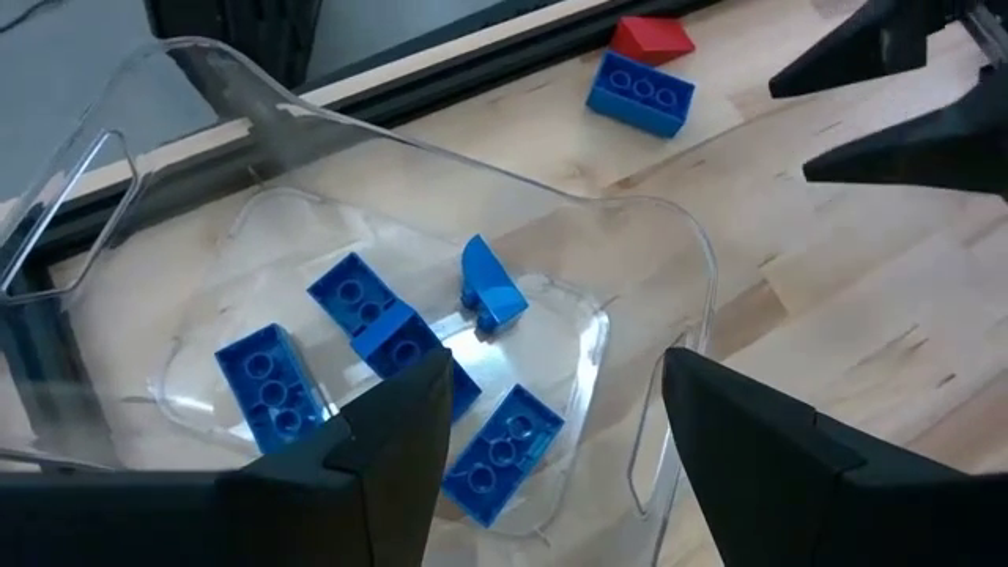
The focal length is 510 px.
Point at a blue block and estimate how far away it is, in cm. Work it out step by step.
Position in the image: (638, 95)
Endpoints: (596, 79), (687, 114)
Size in the image = √((687 - 596)² + (114 - 79)²) = 97 px
Physical size ≈ 6.5 cm
Distance from the camera = focal length × physical size / size in the image = 510 × 6.5 / 97 = 34.2 cm
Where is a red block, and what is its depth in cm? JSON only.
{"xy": [652, 40], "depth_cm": 34.5}
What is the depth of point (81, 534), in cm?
3.6
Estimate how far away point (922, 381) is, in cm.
31.9
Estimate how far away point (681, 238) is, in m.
0.327
